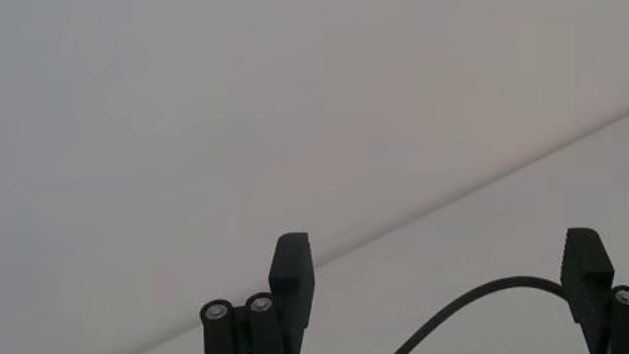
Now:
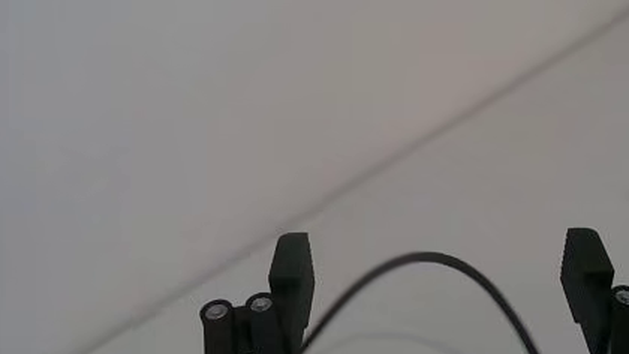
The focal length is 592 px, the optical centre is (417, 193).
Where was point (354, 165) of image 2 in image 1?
[454, 181]
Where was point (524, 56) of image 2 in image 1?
out of view
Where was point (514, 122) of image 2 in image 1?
[621, 152]
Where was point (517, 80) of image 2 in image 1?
[627, 109]
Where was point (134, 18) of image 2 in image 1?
[265, 19]
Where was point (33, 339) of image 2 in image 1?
[139, 316]
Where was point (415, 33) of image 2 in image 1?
[529, 53]
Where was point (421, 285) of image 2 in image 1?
[515, 310]
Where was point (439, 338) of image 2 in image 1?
out of view
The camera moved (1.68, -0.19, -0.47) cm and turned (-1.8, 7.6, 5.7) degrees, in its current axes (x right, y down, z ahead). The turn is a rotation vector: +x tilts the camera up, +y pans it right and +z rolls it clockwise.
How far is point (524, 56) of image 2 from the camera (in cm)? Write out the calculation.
Same point in image 1: out of view, so can't triangulate
Depth ~ 60.0 cm
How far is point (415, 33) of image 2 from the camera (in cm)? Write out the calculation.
Same point in image 1: (529, 53)
Lens distortion: small
With the camera's turn undone = (529, 53) rotated by (1.8, -7.6, -5.7) degrees = (435, 29)
Shift in x = 435 - 415 = 20 px
Pixels from centre = 435 - 417 = 18 px
Depth = (focal length * move right - pixels from centre * move ahead) / shift = (592 * 1.68 - 18 * (-0.47)) / 20 = (994.56 - (-8.46)) / 20 = 1003.02 / 20 = 50.2 cm
